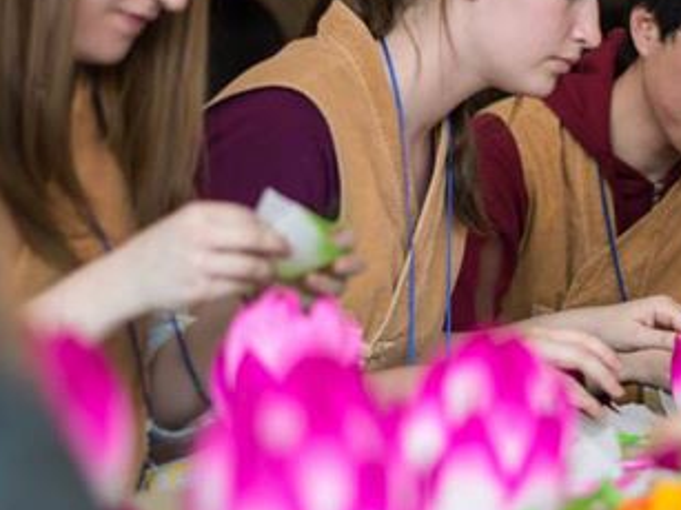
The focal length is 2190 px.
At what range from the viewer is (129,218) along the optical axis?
99.5 inches

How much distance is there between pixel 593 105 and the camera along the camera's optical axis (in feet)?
12.3

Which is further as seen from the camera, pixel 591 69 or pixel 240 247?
pixel 591 69

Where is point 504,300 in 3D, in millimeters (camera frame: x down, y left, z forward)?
(75, -269, 3580)

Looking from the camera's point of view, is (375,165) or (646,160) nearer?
(375,165)

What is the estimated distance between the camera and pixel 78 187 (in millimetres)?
2426

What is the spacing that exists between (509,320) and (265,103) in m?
0.86

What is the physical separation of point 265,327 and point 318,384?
45 cm

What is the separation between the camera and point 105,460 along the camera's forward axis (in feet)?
5.17

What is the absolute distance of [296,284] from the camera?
88.6 inches

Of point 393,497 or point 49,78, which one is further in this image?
point 49,78

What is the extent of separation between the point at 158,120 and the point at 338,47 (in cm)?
54

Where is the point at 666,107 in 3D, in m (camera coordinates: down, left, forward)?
(-0.25, -0.55, 3.65)

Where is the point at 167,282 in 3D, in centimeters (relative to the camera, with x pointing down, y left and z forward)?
(3, 16, 202)

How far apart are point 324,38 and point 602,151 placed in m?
0.83

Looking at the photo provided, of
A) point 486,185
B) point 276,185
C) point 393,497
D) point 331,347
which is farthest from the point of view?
point 486,185

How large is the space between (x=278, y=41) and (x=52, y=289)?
7.65 feet

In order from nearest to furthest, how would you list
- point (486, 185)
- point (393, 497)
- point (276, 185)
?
point (393, 497) < point (276, 185) < point (486, 185)

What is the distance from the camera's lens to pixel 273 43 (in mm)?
4323

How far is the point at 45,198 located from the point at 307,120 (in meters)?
0.58

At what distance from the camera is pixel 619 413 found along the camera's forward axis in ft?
9.34

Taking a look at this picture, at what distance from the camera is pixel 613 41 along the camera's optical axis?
3.88 metres

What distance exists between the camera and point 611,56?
384 cm
